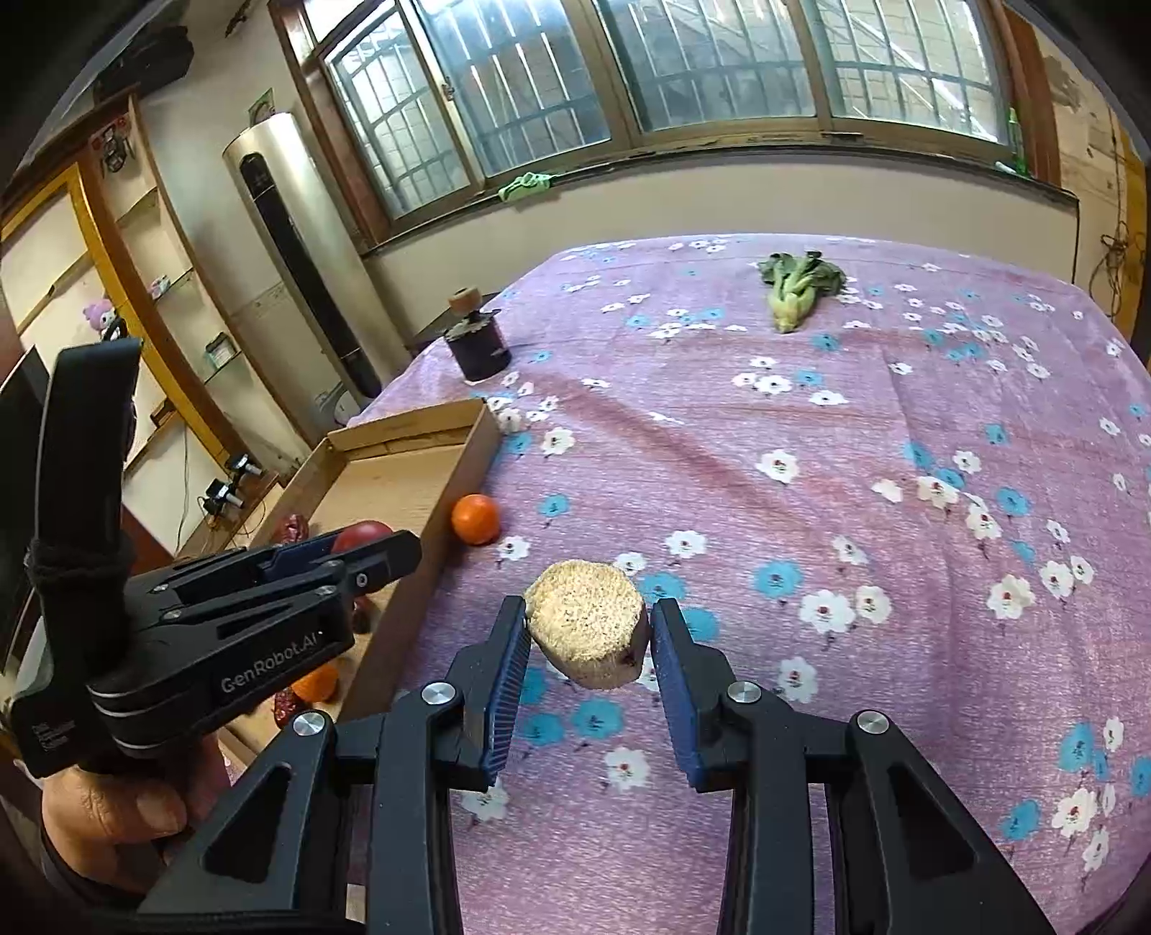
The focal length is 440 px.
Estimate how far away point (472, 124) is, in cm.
125.9
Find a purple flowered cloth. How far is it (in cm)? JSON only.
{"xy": [893, 504], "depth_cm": 19.8}
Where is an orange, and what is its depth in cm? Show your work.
Position in the image: (473, 514)
Opposite edges: (475, 494), (475, 545)
Span in the image = 545 - 494 = 51 px
Real span ~ 3.2 cm
Distance = focal length * real span / span in the image = 440 * 3.2 / 51 = 27.6 cm
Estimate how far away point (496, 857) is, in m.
0.141
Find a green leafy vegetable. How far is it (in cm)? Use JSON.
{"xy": [797, 283], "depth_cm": 35.5}
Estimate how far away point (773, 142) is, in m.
0.830
